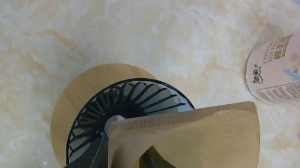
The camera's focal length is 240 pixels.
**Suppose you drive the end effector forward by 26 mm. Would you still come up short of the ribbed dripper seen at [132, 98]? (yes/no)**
Yes

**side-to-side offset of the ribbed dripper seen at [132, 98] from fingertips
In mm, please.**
right by 7

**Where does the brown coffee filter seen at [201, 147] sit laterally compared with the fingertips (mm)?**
right by 48

